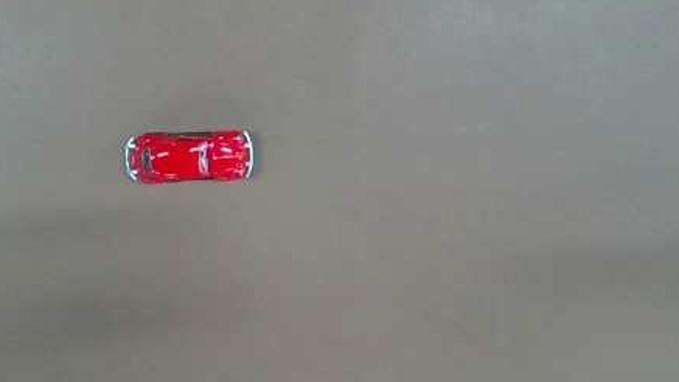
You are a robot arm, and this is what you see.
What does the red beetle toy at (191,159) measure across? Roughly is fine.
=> 4 centimeters.
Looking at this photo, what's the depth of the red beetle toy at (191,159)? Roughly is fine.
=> 54 centimeters.
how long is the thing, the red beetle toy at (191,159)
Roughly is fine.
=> 12 centimeters.
